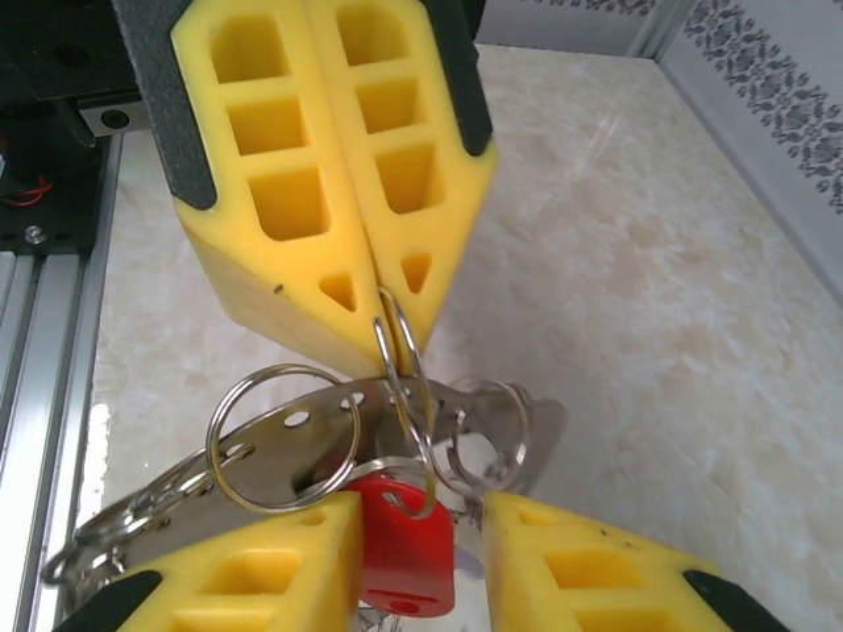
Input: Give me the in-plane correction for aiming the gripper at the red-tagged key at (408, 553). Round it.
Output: Left: 0 centimeters and down: 1 centimeter.
